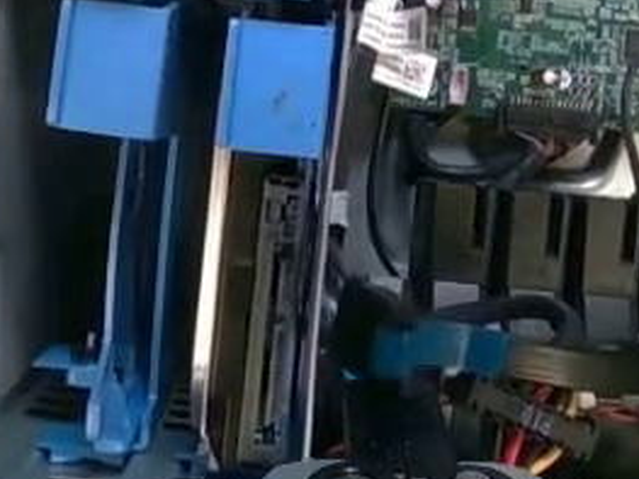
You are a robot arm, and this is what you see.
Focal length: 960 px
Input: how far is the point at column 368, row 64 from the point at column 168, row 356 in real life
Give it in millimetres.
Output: Looks like 98 millimetres.
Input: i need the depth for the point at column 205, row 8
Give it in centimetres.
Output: About 21.6 centimetres.
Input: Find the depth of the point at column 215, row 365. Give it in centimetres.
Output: The depth is 20.4 centimetres.
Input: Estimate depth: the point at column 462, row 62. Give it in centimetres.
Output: 32.7 centimetres from the camera.
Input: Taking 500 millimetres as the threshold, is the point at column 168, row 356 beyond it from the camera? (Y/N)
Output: N.
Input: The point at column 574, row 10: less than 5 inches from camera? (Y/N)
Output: N.
